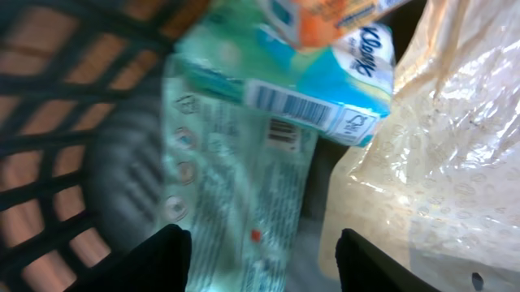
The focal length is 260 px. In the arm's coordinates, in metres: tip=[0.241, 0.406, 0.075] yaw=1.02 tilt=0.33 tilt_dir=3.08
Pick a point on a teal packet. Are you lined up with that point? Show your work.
Teal packet: pixel (237, 156)
Where the gripper would land: (269, 207)
Error right in the image ~ -0.016 m
Error up in the image ~ 0.023 m
Image right, in the arm's axes = (cos(yaw), sin(yaw)) = (cos(1.02), sin(1.02)) = (0.523, 0.852)
Image up, in the arm's axes = (-sin(yaw), cos(yaw)) = (-0.852, 0.523)
Move = error right * image right + error up * image up = -0.016 * (0.523, 0.852) + 0.023 * (-0.852, 0.523) = (-0.028, -0.002) m
Goal = tip + move = (0.241, 0.406) + (-0.028, -0.002) = (0.213, 0.404) m
Distance to move = sqrt((-0.028)**2 + (-0.002)**2) = 0.028 m
Lined up (within 0.02 m)? 0.028 >= 0.02, so no
